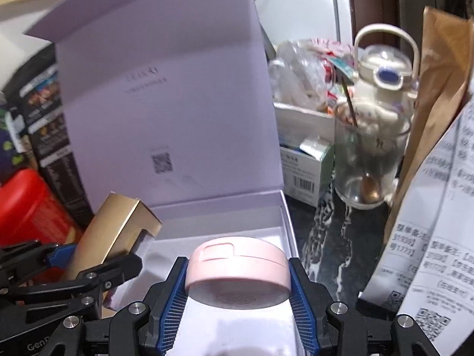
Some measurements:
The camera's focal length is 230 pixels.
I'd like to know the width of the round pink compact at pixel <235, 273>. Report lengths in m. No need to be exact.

approx. 0.04 m

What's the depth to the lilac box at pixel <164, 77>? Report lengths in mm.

approx. 180 mm

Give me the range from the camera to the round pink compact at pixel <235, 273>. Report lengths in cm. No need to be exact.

approx. 9 cm

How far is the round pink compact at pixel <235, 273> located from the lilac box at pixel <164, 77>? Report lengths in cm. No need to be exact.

approx. 18 cm

